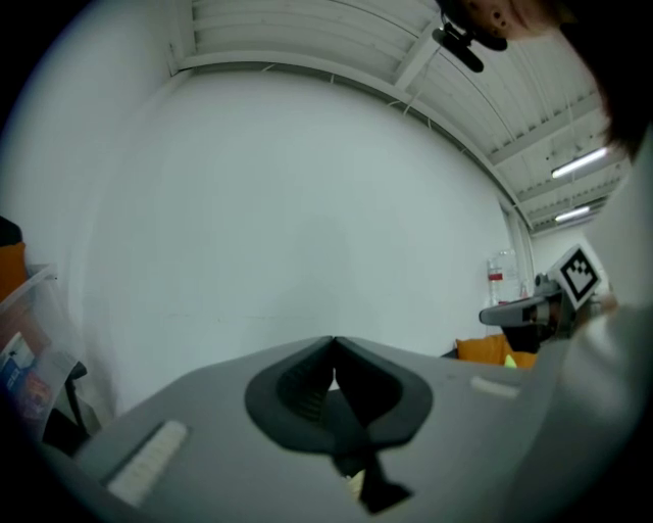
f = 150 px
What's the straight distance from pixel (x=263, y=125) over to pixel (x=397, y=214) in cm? approximately 89.0 cm
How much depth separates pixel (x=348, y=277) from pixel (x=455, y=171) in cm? approximately 54.2 cm
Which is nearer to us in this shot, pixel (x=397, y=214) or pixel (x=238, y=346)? pixel (x=238, y=346)
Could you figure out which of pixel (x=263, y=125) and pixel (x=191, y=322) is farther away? pixel (x=263, y=125)
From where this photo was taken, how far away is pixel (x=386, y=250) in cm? approximately 69.3 cm
